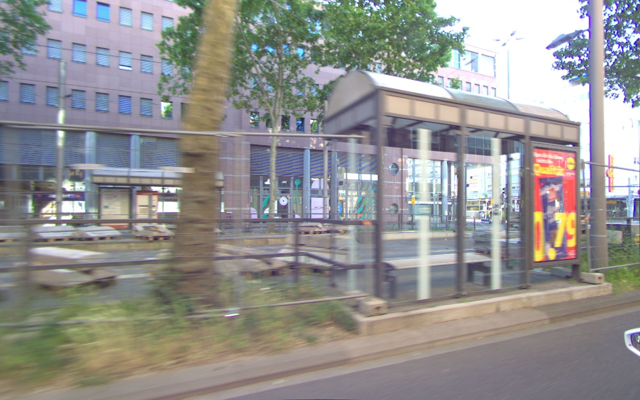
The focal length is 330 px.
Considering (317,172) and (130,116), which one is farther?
(317,172)

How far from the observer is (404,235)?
16.8 meters

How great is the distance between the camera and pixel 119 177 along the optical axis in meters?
13.7

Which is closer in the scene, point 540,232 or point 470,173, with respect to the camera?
point 540,232

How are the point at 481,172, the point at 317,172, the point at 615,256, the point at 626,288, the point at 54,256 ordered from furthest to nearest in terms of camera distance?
the point at 481,172 > the point at 317,172 > the point at 615,256 > the point at 626,288 > the point at 54,256

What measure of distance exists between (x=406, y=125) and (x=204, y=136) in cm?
381

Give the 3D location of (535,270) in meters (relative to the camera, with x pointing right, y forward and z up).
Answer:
(3.91, 6.01, -1.20)

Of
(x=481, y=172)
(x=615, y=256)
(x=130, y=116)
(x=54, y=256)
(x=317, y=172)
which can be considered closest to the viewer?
(x=54, y=256)

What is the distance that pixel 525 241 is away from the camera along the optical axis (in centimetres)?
496

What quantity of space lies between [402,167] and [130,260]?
2967 cm

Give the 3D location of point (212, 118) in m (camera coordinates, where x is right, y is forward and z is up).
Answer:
(-1.23, 3.66, 0.90)

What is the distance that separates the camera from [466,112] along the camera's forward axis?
14.8 feet

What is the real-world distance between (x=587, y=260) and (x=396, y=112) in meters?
5.06

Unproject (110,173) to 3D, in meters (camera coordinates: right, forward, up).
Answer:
(-8.80, 13.61, 1.16)

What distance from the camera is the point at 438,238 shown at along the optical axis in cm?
1558

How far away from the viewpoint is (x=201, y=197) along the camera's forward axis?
3.47m

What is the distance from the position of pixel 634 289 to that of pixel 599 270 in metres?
0.76

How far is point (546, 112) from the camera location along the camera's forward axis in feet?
18.0

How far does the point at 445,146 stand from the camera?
20.9ft

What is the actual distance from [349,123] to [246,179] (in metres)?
24.2

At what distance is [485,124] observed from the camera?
4630 millimetres

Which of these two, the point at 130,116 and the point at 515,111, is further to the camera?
the point at 130,116

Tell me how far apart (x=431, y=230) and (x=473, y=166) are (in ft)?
202
